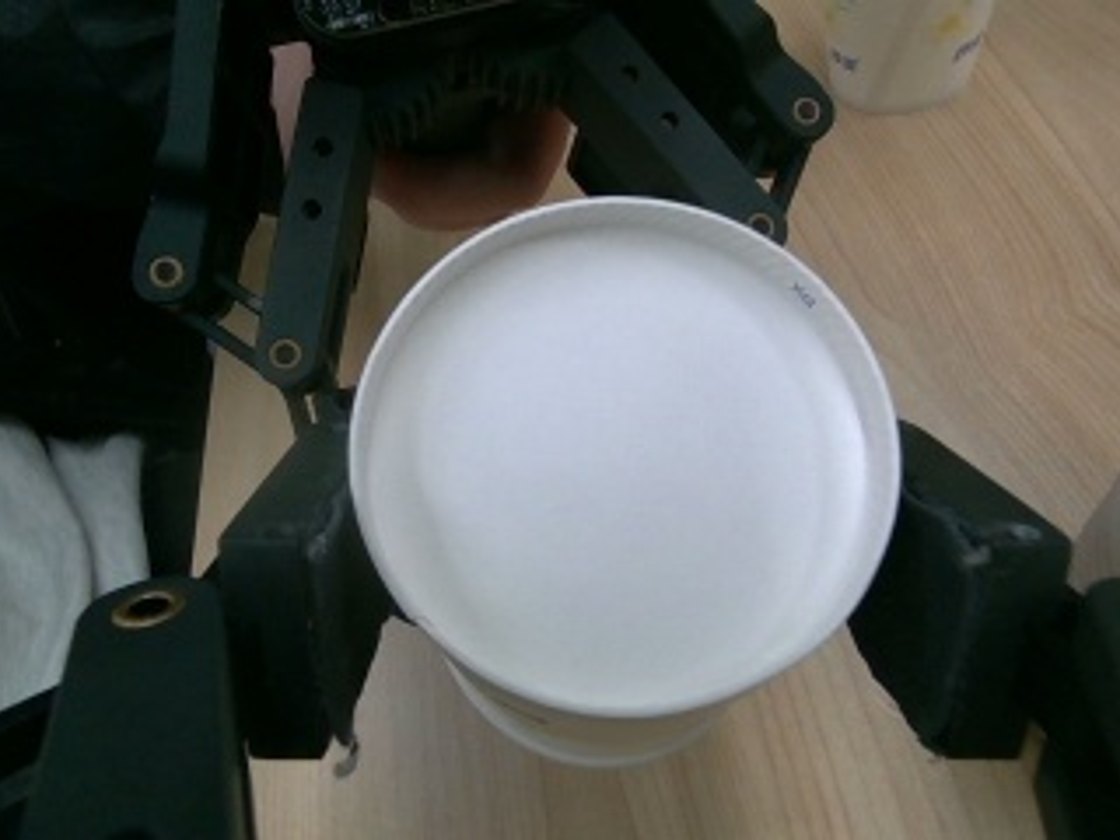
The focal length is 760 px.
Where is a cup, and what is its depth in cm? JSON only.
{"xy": [621, 449], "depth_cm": 7.8}
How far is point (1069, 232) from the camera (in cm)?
24.4
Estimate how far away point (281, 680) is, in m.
0.070
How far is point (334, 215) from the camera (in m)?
0.125
